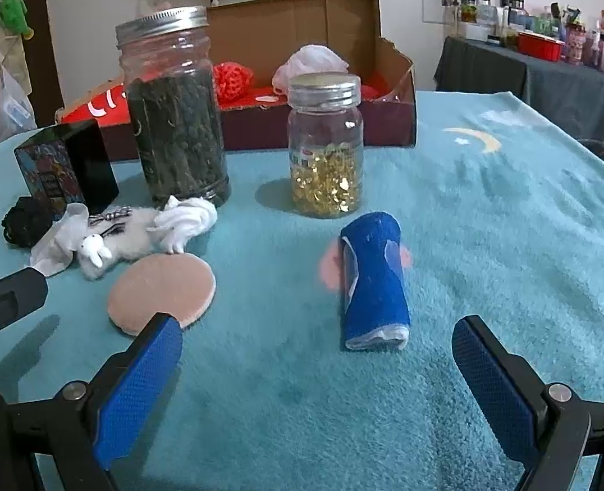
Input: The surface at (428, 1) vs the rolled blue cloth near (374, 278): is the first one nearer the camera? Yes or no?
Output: no
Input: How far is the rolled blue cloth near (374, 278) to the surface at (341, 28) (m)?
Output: around 0.438 meters
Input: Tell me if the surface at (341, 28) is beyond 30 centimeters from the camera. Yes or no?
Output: yes
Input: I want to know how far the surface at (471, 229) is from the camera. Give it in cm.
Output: around 18.1 centimeters
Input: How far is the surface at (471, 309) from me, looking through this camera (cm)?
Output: around 13.6 centimeters
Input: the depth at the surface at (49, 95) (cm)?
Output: around 128.0 centimeters
